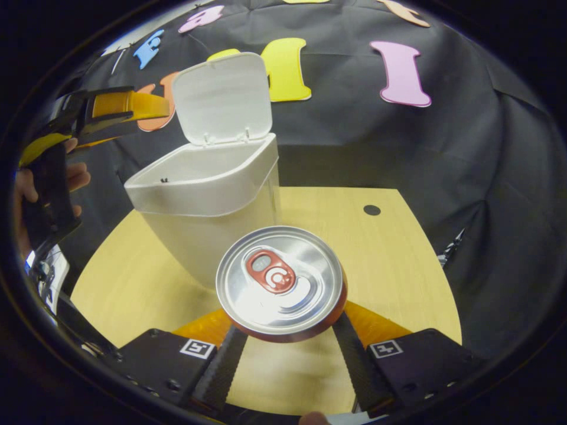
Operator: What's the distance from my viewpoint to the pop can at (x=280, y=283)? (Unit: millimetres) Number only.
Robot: 87
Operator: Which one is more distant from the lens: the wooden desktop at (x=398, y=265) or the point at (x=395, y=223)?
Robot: point at (x=395, y=223)
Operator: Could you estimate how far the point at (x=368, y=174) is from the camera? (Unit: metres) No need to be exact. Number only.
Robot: 0.60
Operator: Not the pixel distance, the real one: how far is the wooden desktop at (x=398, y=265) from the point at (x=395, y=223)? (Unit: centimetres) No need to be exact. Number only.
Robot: 17
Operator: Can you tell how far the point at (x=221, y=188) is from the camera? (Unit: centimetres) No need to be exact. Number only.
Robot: 18
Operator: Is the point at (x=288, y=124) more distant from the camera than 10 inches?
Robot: yes
